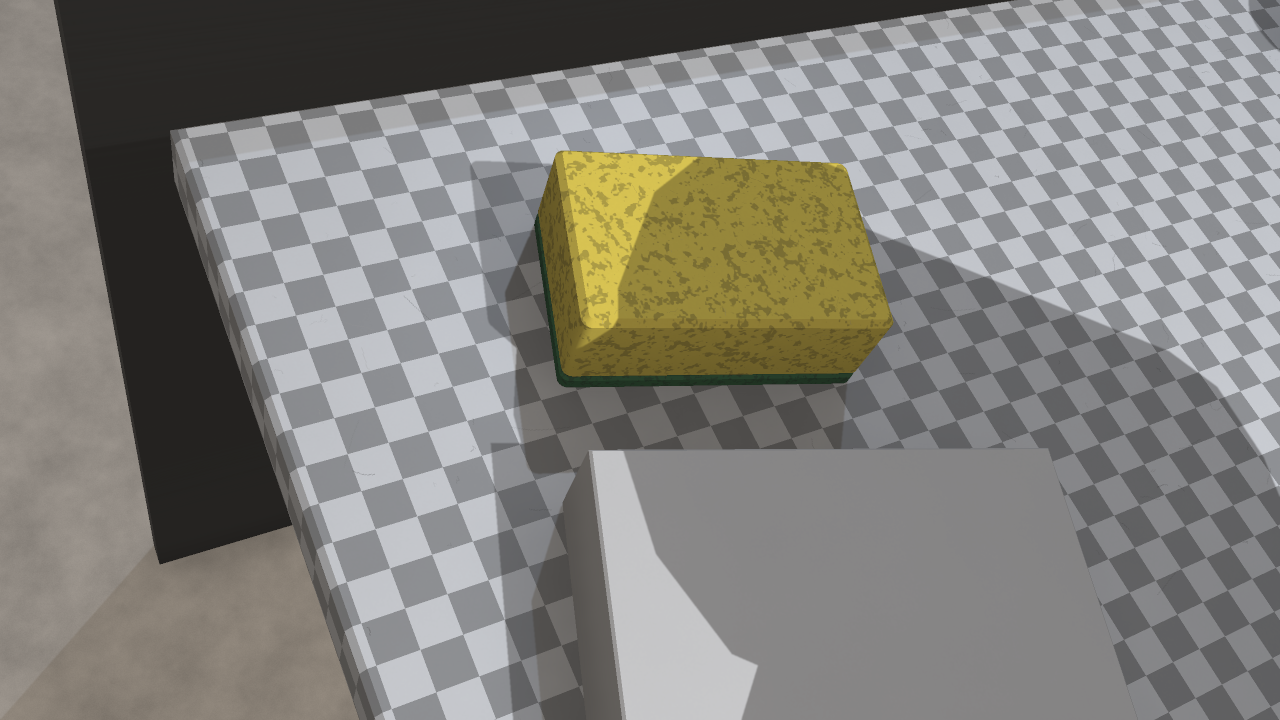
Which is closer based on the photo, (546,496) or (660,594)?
(660,594)

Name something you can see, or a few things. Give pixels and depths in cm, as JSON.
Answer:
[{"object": "sponge", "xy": [705, 271], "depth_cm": 36.8}]

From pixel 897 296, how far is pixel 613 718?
19.9cm

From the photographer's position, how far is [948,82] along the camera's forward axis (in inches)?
19.76

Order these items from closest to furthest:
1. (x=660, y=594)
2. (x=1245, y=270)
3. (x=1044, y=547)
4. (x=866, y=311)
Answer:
(x=660, y=594), (x=1044, y=547), (x=866, y=311), (x=1245, y=270)

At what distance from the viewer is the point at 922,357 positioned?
423 mm

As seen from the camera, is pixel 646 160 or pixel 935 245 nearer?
pixel 646 160

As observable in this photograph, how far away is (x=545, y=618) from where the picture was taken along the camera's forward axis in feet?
1.11

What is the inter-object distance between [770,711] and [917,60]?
0.30 meters

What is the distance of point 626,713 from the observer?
29.4 cm

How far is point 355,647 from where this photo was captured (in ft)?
1.06

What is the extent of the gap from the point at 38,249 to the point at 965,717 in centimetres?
117.6

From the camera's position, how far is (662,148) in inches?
17.38

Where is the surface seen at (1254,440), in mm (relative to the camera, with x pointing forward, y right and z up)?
(443, 223, -29)

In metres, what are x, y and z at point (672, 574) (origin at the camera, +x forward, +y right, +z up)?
(0.316, 0.008, -0.056)

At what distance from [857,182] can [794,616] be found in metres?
0.20

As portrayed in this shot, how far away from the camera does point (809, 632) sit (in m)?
0.32

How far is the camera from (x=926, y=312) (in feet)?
1.42
